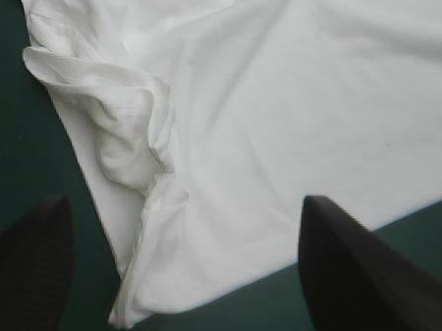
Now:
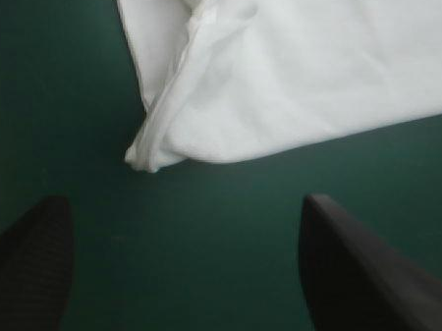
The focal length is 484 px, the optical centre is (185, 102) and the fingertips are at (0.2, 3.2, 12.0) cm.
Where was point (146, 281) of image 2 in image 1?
out of view
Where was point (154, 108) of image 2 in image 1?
[125, 278]
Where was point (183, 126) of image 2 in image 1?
[146, 288]
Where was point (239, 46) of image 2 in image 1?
[181, 221]
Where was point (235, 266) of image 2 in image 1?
out of view
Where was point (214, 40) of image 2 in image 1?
[161, 222]
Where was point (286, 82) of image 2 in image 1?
[219, 241]
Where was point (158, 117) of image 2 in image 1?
[127, 286]
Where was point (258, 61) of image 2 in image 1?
[197, 229]
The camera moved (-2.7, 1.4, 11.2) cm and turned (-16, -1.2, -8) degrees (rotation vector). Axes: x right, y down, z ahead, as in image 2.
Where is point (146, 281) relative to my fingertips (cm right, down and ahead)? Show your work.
Match in image 1: out of view, so can't triangulate
Estimated depth ≈ 25.8 cm
Right of the camera = (x - centre x) * depth / focal length = (146 - 185) * 25.8 / 484 = -2.1 cm
Down from the camera = (y - centre y) * depth / focal length = (281 - 102) * 25.8 / 484 = 9.5 cm
Offset = (right, down, depth) - fingertips = (-2.1, 9.5, 25.8) - (0.2, 3.2, 12.0) = (-2.3, 6.3, 13.8) cm
Between the fingers? no
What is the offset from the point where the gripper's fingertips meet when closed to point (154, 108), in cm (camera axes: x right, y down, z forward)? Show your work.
Match in image 1: (125, 278)
Lens distortion: small
Corrected for the turn = (125, 278) rotated by (16, 1.2, 8) degrees = (125, 127)
Parallax in x = 125 - 154 = -29 px
Pixels from centre = 125 - 185 = -60 px
Depth = (focal length * move right - pixels from centre * move ahead) / parallax = (484 * (-2.7) - (-60) * 11.2) / (-29) = (-1306.8 - (-672)) / (-29) = -634.8 / (-29) = 21.9 cm
Right of the camera = (x - centre x) * depth / focal length = (154 - 185) * 21.9 / 484 = -1.4 cm
Down from the camera = (y - centre y) * depth / focal length = (108 - 102) * 21.9 / 484 = 0.3 cm
Offset = (right, down, depth) - fingertips = (-1.4, 0.3, 21.9) - (0.2, 3.2, 12.0) = (-1.6, -2.9, 9.9) cm
Between the fingers? no
